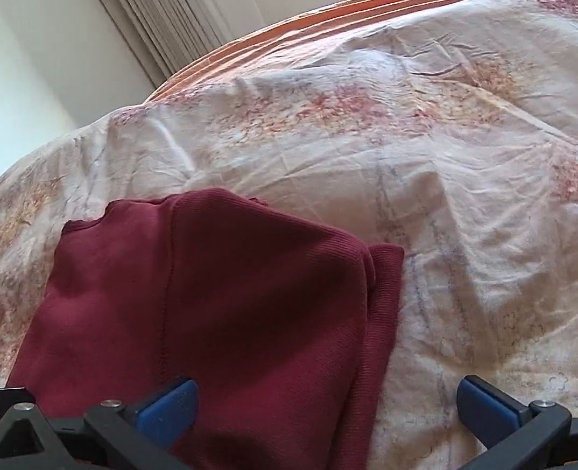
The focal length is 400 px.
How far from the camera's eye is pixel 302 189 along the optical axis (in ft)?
0.761

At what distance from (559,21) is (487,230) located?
301 mm

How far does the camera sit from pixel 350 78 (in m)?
0.329

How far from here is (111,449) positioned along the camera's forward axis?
0.068m

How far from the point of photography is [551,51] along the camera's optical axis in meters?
0.269

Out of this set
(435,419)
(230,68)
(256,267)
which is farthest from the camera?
(230,68)

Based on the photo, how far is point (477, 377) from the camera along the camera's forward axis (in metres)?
0.121

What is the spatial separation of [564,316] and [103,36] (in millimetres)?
2735

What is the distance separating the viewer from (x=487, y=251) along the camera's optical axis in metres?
0.162

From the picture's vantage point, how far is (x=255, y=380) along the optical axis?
14.9cm

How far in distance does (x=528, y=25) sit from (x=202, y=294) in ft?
1.269

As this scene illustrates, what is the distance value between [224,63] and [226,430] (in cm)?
114.2

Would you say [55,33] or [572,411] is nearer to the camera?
[572,411]

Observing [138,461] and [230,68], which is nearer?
[138,461]

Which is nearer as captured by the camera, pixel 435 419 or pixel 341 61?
pixel 435 419

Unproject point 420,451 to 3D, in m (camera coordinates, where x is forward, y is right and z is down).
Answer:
(0.119, 0.045, 0.074)

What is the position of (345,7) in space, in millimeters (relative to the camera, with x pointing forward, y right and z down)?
(1008, 142, -652)

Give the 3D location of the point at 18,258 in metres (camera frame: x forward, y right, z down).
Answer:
(0.384, -0.312, 0.016)

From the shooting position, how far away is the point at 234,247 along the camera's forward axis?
0.190 m

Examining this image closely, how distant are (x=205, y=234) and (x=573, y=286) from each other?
172 mm

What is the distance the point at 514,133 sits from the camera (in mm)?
225

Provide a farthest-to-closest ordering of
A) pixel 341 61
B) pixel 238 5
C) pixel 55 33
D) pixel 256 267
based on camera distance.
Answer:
pixel 238 5
pixel 55 33
pixel 341 61
pixel 256 267
